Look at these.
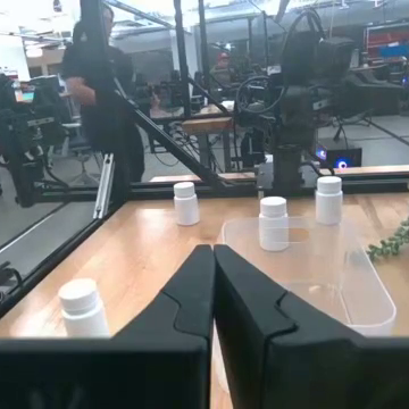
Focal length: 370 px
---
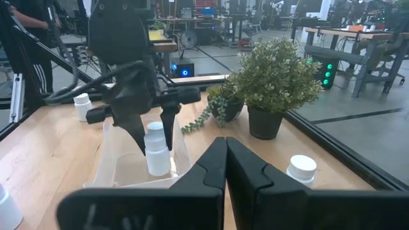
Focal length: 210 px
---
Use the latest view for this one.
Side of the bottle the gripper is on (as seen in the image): left
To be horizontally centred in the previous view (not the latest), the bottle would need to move right.
